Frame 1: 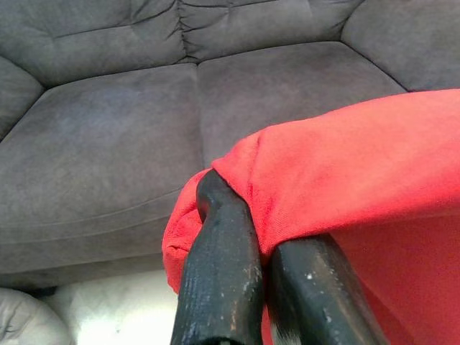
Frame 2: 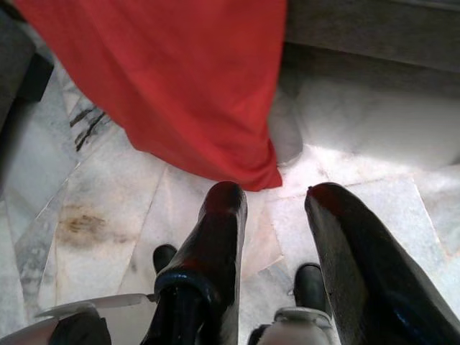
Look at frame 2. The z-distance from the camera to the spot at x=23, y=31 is 777 mm.
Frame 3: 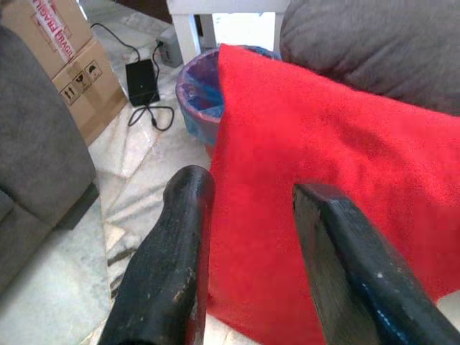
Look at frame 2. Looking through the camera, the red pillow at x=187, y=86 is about 315 mm away.
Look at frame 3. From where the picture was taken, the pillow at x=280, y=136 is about 287 mm away.
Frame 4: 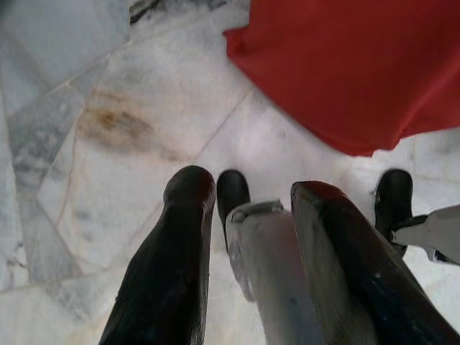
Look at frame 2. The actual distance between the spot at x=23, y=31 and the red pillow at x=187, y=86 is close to 741 mm.
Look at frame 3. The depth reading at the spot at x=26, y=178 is 575 mm.
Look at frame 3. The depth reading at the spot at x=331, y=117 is 258 mm.
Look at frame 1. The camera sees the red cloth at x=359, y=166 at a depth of 71 mm.
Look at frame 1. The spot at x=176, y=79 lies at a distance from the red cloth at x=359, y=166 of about 782 mm.
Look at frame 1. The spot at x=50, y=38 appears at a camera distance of 825 mm.
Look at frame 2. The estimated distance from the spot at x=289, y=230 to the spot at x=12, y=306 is 787 mm.
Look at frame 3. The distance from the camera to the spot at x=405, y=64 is 254 mm.
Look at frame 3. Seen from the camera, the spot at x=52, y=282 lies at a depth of 698 mm.
